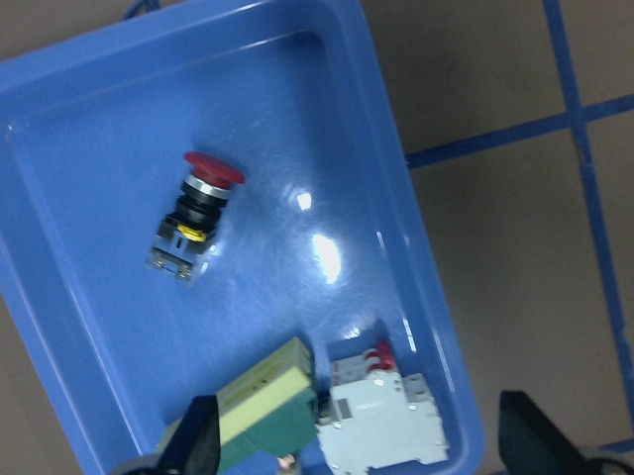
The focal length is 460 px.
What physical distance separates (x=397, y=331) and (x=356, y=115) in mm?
146

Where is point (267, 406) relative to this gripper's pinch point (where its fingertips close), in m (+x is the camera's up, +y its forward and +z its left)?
(-0.045, 0.121, 0.044)

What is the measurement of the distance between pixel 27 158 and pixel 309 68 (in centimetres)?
19.2

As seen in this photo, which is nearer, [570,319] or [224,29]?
[224,29]

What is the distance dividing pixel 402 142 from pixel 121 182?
0.18 m

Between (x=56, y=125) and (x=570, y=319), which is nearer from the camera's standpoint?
(x=56, y=125)

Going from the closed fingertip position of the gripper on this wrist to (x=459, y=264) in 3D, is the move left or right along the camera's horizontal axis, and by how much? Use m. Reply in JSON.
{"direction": "right", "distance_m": 0.082}

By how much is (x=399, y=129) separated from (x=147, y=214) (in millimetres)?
175

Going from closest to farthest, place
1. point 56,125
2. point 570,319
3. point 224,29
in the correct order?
point 224,29
point 56,125
point 570,319

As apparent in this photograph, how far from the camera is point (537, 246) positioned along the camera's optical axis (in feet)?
1.01

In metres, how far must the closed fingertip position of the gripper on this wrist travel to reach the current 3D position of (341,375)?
0.14

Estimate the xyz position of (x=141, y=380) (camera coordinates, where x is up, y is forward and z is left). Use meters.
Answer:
(-0.098, 0.320, 0.124)

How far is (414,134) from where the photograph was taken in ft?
0.97

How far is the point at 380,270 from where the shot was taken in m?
0.31

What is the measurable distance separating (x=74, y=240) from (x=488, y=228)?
27.7cm

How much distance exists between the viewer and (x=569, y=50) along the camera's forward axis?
0.29 meters

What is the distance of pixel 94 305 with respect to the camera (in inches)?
12.39

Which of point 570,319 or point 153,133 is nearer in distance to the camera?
point 153,133

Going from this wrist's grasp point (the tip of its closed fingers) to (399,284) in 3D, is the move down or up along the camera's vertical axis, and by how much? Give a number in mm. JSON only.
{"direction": "up", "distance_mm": 28}

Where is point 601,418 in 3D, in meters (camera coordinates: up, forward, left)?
(-0.129, 0.329, -0.203)

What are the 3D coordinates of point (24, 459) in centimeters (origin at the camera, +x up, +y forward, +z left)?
(-15.7, 32.4, 21.0)

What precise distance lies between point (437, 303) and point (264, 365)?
121 millimetres

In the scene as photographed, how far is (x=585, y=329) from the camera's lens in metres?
0.32

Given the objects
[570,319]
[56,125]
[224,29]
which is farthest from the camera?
[570,319]

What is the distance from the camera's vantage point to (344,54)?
0.26 meters

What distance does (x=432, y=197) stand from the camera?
0.992 feet

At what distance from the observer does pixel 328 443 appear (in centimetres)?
29.4
